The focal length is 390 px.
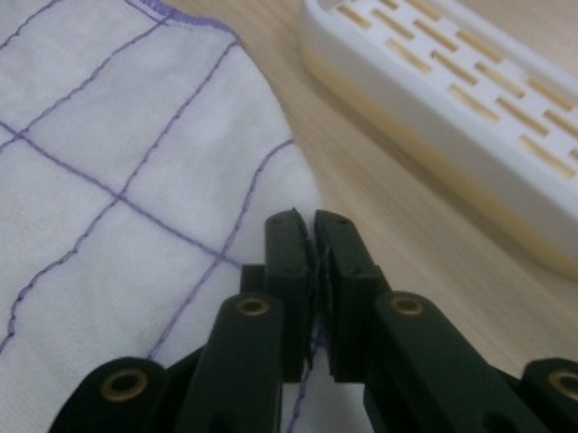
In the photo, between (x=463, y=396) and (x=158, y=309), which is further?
(x=158, y=309)

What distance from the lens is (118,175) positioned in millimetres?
138

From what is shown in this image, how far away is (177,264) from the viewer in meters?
0.108

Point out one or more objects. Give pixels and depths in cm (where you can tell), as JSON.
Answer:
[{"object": "cloth", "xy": [69, 181], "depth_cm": 13.6}, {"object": "rack", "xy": [503, 136]}]

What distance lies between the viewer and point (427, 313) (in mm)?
69

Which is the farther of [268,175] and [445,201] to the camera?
[445,201]

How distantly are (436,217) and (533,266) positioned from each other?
36mm

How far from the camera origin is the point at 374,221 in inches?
5.53

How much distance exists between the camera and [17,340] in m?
0.113

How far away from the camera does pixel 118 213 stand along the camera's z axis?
132 millimetres

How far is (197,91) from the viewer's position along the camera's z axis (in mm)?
153

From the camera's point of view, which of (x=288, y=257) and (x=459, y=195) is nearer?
(x=288, y=257)

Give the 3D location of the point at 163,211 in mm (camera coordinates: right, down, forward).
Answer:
(-43, -2, 132)

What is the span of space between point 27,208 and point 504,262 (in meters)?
0.166

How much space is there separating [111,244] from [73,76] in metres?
0.078

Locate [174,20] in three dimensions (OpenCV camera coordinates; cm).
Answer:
(-5.1, -8.7, 17.1)

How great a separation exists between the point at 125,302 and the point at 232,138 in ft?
0.209

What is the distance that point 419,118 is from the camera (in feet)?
0.450
